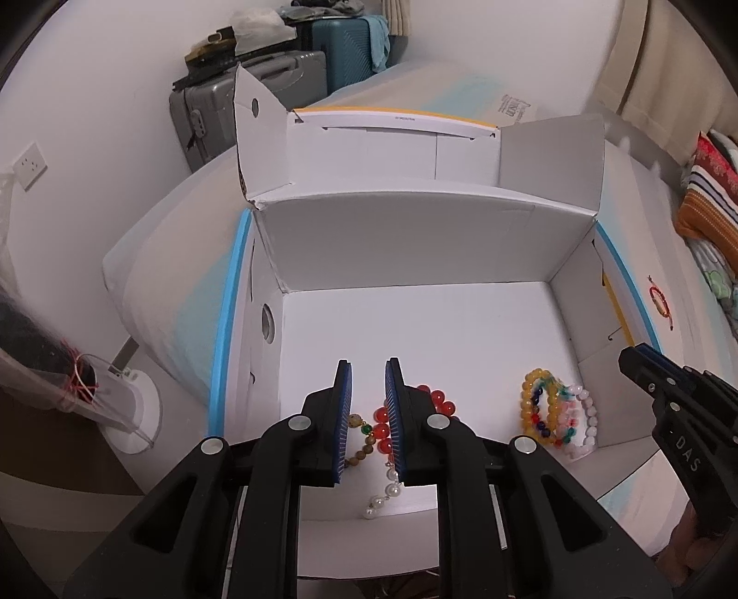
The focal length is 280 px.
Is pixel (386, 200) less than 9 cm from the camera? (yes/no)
No
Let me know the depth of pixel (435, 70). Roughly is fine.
80 cm or so.
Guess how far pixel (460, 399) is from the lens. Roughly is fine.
Depth: 24 cm.
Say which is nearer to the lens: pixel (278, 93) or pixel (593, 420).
It looks like pixel (593, 420) is nearer.
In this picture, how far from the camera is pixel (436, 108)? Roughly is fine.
64 cm.
